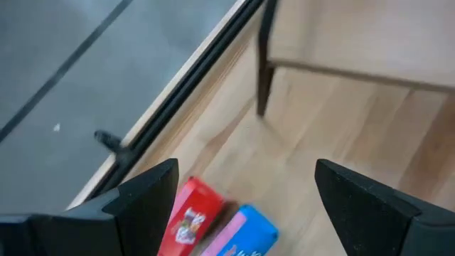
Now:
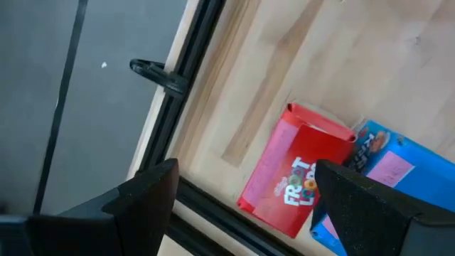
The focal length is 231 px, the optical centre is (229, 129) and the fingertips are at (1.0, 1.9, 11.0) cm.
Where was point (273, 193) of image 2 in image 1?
[170, 232]
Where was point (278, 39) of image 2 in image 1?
[207, 141]
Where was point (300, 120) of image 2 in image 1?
[195, 186]
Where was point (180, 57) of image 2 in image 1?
[135, 139]
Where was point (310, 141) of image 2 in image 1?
[198, 199]
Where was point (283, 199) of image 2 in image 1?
[175, 237]
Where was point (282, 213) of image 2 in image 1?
[172, 248]
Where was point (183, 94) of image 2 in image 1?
[128, 165]
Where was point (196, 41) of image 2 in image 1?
[149, 130]
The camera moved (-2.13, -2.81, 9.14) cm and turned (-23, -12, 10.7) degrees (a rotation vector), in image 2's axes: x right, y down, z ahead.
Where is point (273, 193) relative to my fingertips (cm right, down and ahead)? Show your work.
Same point in image 1: (170, 232)
Lens distortion: small
With the camera's turn undone = (170, 232) rotated by (23, 12, -10.7) degrees = (233, 136)
Shift in y = 136 − 193 = -57 px
Pixels from centre = 136 − 129 = 7 px
Depth = (focal length × move down − pixels from centre × move ahead) ÷ shift = (231 × (-2.81) − 7 × 9.14) ÷ (-57) = (-649.11 − 63.98) ÷ (-57) = -713.09 ÷ (-57) = 12.5 cm
Right of the camera = (x − centre x) × depth ÷ focal length = (273 − 229) × 12.5 ÷ 231 = 2.4 cm
Down from the camera = (y − centre y) × depth ÷ focal length = (193 − 129) × 12.5 ÷ 231 = 3.5 cm
From the fingertips = (right, down, depth) − fingertips = (2.4, 3.5, 12.5) − (1.0, 1.9, 11.0) = (1.4, 1.6, 1.5) cm
Between the fingers? no
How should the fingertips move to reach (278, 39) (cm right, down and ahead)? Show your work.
Same point in image 1: (207, 141)
Lens distortion: small
With the camera's turn undone = (207, 141) rotated by (23, 12, -10.7) degrees = (250, 44)
Shift in x = 250 − 278 = -28 px
Pixels from centre = 250 − 229 = 21 px
Depth = (focal length × move right − pixels from centre × move ahead) ÷ shift = (231 × (-2.13) − 21 × 9.14) ÷ (-28) = (-492.03 − 191.94) ÷ (-28) = -683.97 ÷ (-28) = 24.4 cm
Right of the camera = (x − centre x) × depth ÷ focal length = (278 − 229) × 24.4 ÷ 231 = 5.2 cm
Down from the camera = (y − centre y) × depth ÷ focal length = (39 − 129) × 24.4 ÷ 231 = -9.5 cm
From the fingertips = (right, down, depth) − fingertips = (5.2, -9.5, 24.4) − (1.0, 1.9, 11.0) = (4.2, -11.4, 13.4) cm
Between the fingers? no
